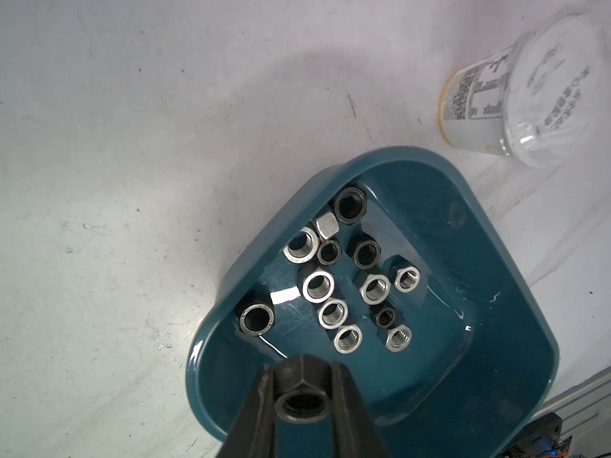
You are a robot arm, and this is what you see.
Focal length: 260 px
- What's the range from the camera to the surface at x=54, y=389 in cm?
- The surface at x=54, y=389 sits about 15 cm away.
- What's the range from the camera to the surface at x=532, y=196 in cm?
- The surface at x=532, y=196 sits about 22 cm away.
- What's the range from the camera to the surface at x=495, y=42 in cm?
- The surface at x=495, y=42 sits about 17 cm away.
- What's the range from the camera to the surface at x=402, y=312 in cm?
- The surface at x=402, y=312 sits about 21 cm away.
- What's the range from the camera to the surface at x=380, y=208 in cm?
- The surface at x=380, y=208 sits about 18 cm away.
